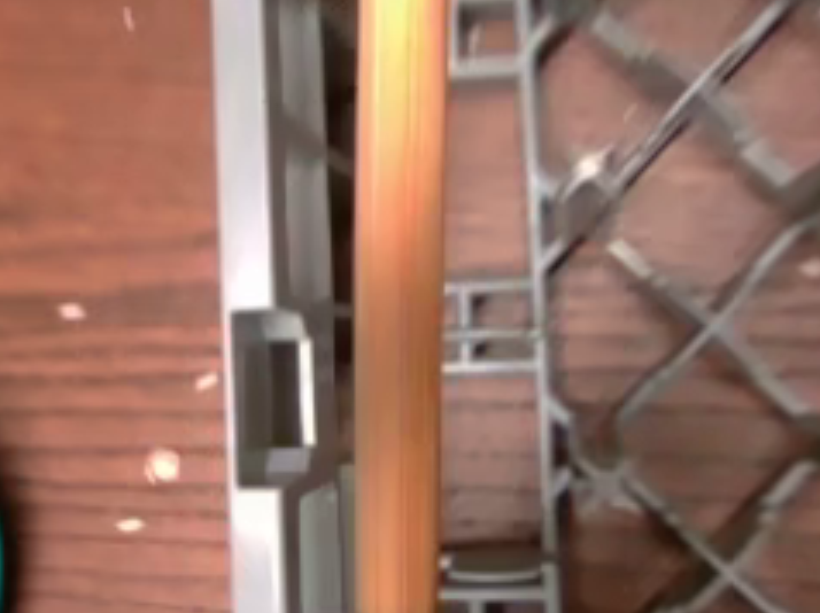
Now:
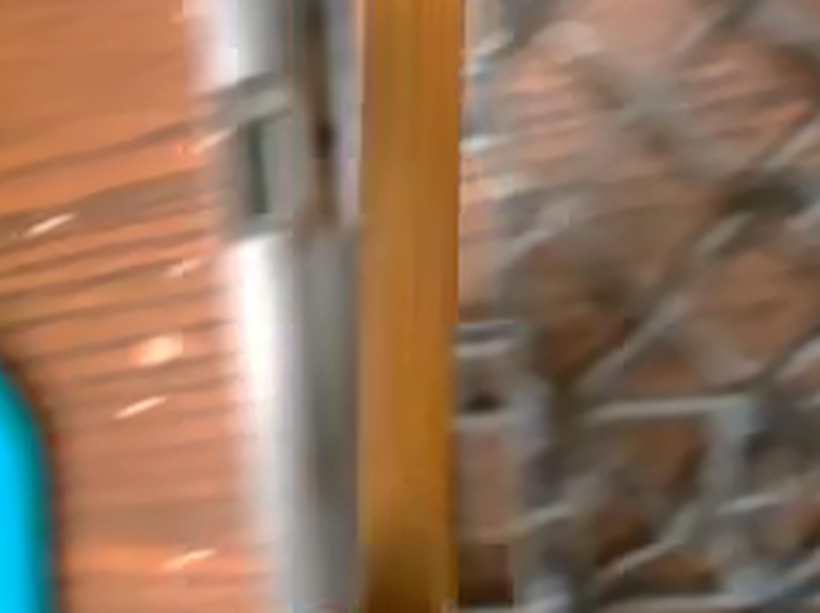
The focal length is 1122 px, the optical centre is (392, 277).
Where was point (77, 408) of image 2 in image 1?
[60, 512]
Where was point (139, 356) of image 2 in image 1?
[140, 469]
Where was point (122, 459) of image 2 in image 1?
[97, 578]
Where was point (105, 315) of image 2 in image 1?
[111, 418]
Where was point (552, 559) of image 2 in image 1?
out of view
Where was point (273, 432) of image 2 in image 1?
[251, 608]
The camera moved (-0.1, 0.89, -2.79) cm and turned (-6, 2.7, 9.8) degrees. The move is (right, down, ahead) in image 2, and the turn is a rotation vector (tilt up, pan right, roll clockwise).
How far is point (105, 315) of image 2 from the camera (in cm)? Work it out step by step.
Same point in image 1: (111, 418)
Lens distortion: small
Without the rotation = (111, 418) rotated by (6, -2.7, -9.8) degrees = (76, 352)
Disparity in y = 352 − 315 = 37 px
Pixels from centre = 352 − 277 = 75 px
Depth = (focal length × move down − pixels from centre × move ahead) ÷ disparity = (1122 × 0.89 − 75 × (-2.79)) ÷ 37 = (998.58 − (-209.25)) ÷ 37 = 1207.83 ÷ 37 = 32.6 cm
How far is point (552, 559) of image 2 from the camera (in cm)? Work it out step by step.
Same point in image 1: out of view, so can't triangulate
Estimated depth ≈ 30.1 cm
